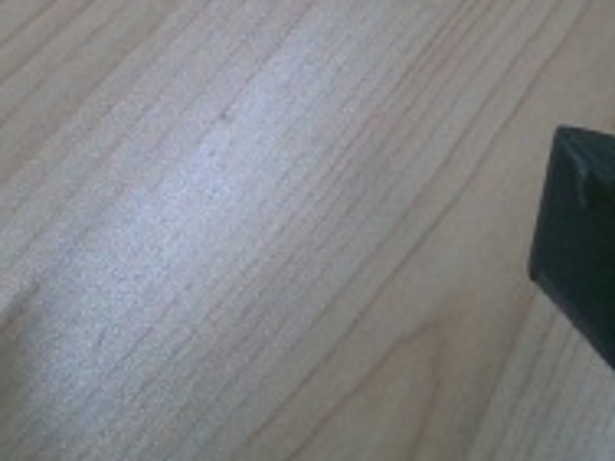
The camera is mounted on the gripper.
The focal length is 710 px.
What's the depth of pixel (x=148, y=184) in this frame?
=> 0.130 meters
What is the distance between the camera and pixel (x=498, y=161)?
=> 0.146 meters
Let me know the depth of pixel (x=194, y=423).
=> 0.114 meters
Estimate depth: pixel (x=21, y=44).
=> 0.138 meters
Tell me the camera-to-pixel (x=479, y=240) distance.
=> 0.138 meters
